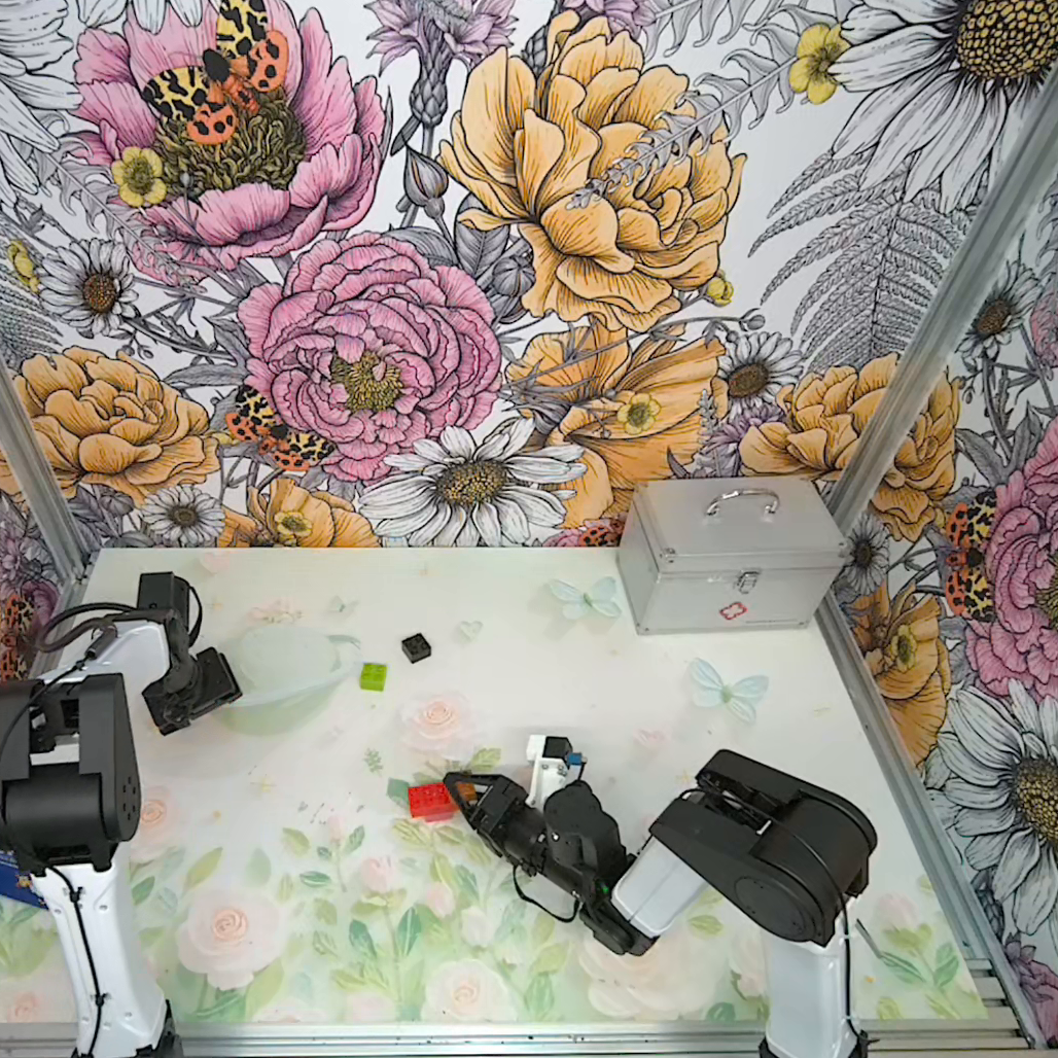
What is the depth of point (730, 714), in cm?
105.6
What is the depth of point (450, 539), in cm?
127.3
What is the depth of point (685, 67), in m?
0.780
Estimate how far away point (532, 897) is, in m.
0.829
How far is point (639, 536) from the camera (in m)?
1.100
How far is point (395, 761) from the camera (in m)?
1.008
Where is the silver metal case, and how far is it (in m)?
(728, 555), 1.063 m
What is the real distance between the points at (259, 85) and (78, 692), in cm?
63.6
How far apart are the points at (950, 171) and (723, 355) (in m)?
0.285
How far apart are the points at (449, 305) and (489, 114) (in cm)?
20.5
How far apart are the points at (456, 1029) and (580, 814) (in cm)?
27.6
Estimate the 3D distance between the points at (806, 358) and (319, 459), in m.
0.669
